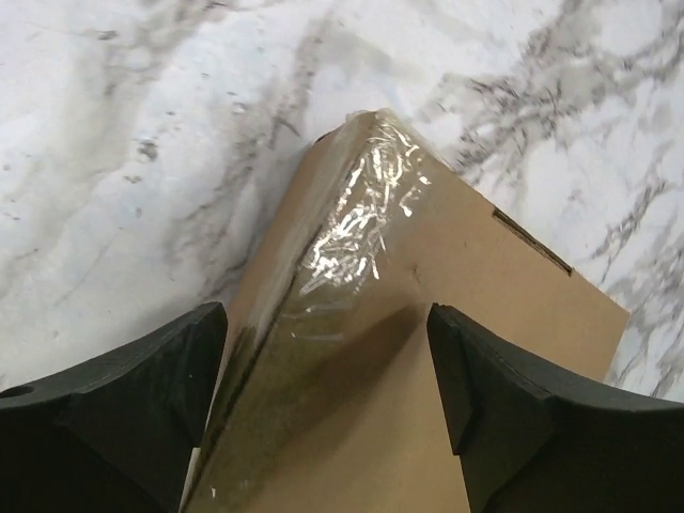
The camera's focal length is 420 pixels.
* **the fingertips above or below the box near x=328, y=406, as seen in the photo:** above
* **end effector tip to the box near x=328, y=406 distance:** 3.1 cm
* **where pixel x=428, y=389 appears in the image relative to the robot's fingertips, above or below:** below
